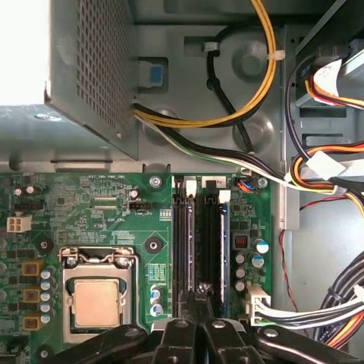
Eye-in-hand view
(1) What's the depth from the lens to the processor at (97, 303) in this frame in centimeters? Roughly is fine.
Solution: around 20 centimetres
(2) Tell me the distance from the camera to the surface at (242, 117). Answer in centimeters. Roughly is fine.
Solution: around 18 centimetres
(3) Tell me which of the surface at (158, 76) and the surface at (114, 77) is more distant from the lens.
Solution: the surface at (158, 76)
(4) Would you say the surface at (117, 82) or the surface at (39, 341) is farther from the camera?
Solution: the surface at (39, 341)
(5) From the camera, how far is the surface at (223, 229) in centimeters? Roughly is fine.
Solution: around 18 centimetres
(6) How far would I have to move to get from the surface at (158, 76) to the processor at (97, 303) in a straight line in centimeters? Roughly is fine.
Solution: around 16 centimetres
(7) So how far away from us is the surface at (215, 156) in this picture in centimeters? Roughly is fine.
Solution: around 20 centimetres
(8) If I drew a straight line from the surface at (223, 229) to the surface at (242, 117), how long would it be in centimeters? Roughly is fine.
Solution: around 7 centimetres
